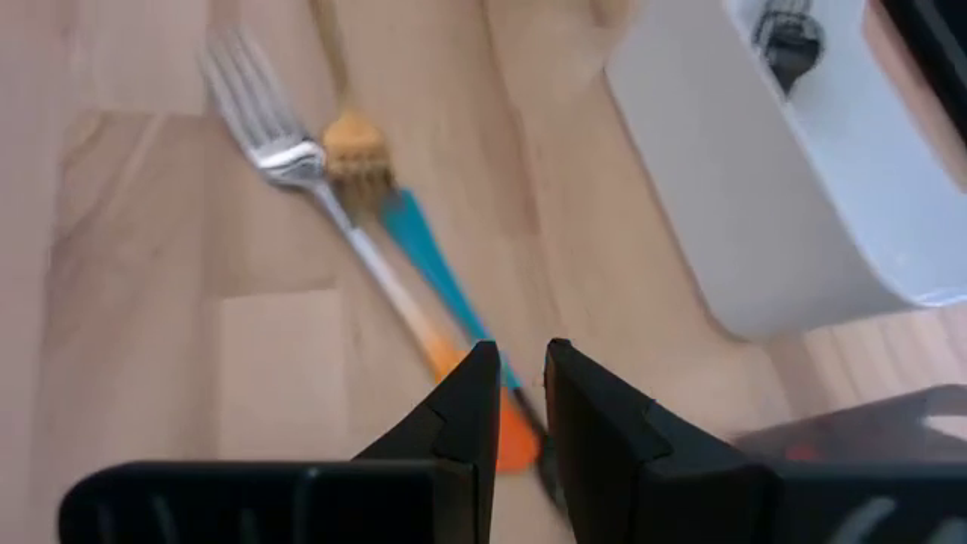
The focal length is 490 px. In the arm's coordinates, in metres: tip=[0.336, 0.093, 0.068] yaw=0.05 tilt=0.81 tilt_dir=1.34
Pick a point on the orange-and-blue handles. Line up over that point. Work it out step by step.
Orange-and-blue handles: at (443, 354)
Going straight down, the gripper lands at: (444, 411)
Offset right in the image ≈ -0.001 m
Offset up in the image ≈ 0.022 m
Image right, in the arm's axes = (cos(yaw), sin(yaw)) = (cos(0.05), sin(0.05)) = (0.999, 0.050)
Image up, in the arm's axes = (-sin(yaw), cos(yaw)) = (-0.050, 0.999)
Move = offset right × image right + offset up × image up = -0.001 × (0.999, 0.050) + 0.022 × (-0.050, 0.999) = (-0.002, 0.022) m
New position = tip + move = (0.336, 0.093) + (-0.002, 0.022) = (0.334, 0.115) m
Length of the move = √((-0.002)² + 0.022²) = 0.022 m
Already lined up (within 0.02 m)? 0.022 ≥ 0.02, so no
